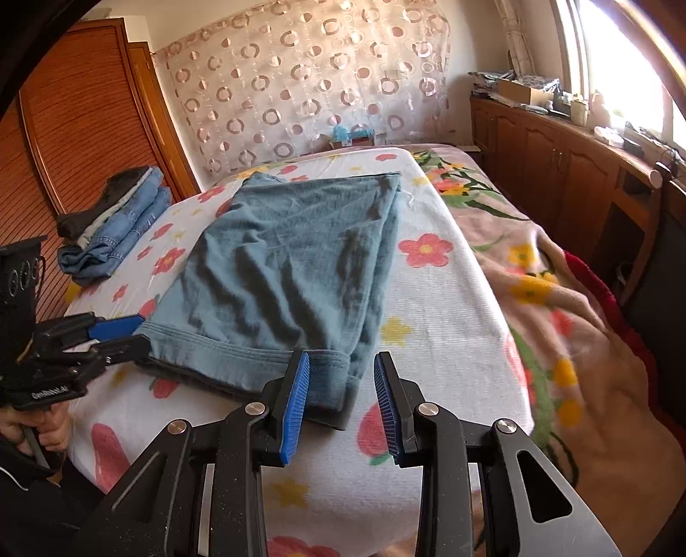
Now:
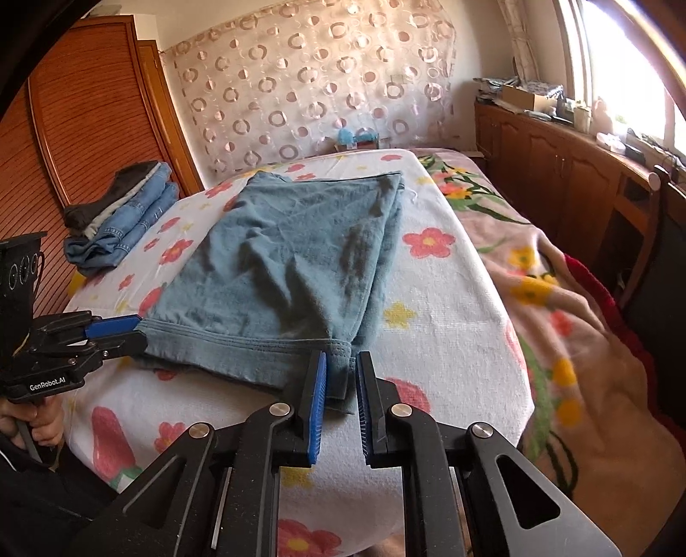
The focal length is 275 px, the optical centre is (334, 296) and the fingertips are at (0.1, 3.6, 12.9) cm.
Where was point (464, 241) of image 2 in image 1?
[462, 248]
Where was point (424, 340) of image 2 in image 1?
[420, 358]
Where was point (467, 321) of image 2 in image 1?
[466, 336]
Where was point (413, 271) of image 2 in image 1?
[409, 281]
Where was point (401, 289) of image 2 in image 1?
[397, 302]
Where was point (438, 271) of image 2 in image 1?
[435, 281]
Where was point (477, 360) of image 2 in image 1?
[476, 378]
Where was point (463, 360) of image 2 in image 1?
[461, 379]
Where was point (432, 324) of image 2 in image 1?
[429, 341]
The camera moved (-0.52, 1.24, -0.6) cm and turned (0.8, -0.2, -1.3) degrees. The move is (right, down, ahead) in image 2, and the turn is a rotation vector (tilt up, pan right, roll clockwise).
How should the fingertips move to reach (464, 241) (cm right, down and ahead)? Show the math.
Same point in image 1: (462, 248)
Lens distortion: too large to triangulate
Depth by eye ≈ 20.6 cm
Right of the camera ≈ 10.7 cm
Down from the camera ≈ -4.6 cm
Offset = (right, down, depth) − fingertips = (10.7, -4.6, 20.6) − (0.1, 3.6, 12.9) = (10.6, -8.2, 7.7) cm
Between the fingers? no
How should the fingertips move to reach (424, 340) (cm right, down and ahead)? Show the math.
Same point in image 1: (420, 358)
Lens distortion: small
Corrected for the turn = (420, 358) rotated by (-0.8, 0.2, 1.3) degrees = (420, 364)
Parallax in y = 364 − 340 = 24 px
Pixels from centre = 364 − 296 = 68 px
Depth = (focal length × move down − pixels from centre × move ahead) / parallax = (275 × 1.24 − 68 × (-0.6)) / 24 = (341 − (-40.8)) / 24 = 381.8 / 24 = 15.9 cm
Right of the camera ≈ 5.5 cm
Down from the camera ≈ 2.7 cm
Offset = (right, down, depth) − fingertips = (5.5, 2.7, 15.9) − (0.1, 3.6, 12.9) = (5.4, -0.9, 3.0) cm
Between the fingers? no
